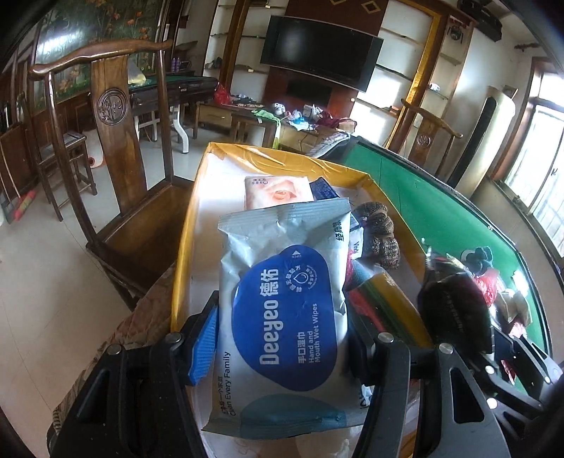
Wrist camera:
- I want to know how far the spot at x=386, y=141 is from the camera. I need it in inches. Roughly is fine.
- 75 inches.
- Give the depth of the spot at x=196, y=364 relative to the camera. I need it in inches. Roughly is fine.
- It's roughly 3 inches from the lens.
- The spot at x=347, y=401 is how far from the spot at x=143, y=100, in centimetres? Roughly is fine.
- My estimate is 148 centimetres.
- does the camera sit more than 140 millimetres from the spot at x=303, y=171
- yes
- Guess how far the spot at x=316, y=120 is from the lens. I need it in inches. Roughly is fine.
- Looks like 76 inches.
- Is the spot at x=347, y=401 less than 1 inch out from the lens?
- no
